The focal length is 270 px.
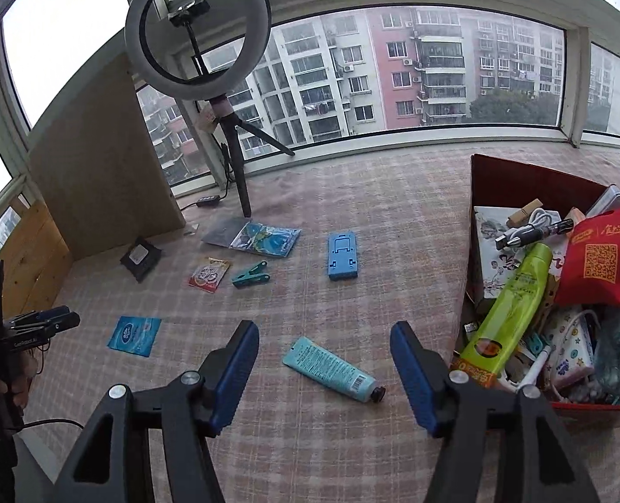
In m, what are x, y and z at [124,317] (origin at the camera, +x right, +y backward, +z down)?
(-0.340, -0.390, 0.118)

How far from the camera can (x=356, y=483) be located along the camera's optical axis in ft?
0.548

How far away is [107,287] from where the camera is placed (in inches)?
18.57

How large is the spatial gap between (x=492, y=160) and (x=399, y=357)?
0.316 m

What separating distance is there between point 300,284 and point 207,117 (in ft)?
1.054

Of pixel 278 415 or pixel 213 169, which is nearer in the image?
pixel 278 415

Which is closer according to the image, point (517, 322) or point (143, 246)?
point (517, 322)

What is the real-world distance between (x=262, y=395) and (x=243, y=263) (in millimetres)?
203

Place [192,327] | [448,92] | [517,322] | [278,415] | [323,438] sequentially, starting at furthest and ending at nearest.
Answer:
[448,92], [192,327], [278,415], [323,438], [517,322]

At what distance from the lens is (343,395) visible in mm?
231

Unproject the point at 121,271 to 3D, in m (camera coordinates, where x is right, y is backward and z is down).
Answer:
(-0.424, -0.492, 0.044)

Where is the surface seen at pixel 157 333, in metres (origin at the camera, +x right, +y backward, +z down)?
(-0.233, -0.346, 0.123)

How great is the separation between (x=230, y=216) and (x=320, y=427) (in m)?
0.395

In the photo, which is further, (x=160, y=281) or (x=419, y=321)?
(x=160, y=281)

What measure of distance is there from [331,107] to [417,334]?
0.468 m

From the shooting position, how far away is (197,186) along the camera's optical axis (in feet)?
1.996

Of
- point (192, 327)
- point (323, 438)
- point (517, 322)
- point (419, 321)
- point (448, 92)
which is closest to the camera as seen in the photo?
point (517, 322)

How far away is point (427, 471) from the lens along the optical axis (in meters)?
0.156

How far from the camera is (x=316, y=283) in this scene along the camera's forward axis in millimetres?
334

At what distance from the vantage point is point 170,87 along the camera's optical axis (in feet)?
1.099

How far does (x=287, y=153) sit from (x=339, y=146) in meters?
0.113

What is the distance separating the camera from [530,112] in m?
0.413

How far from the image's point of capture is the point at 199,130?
1.569ft
